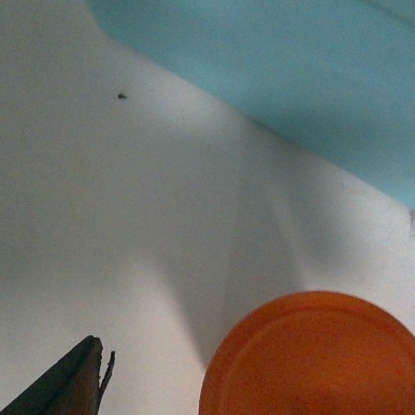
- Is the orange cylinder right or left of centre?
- Right
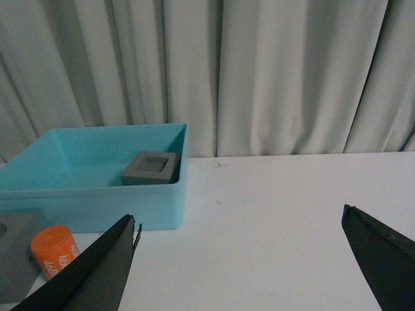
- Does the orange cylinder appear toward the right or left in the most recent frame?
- Left
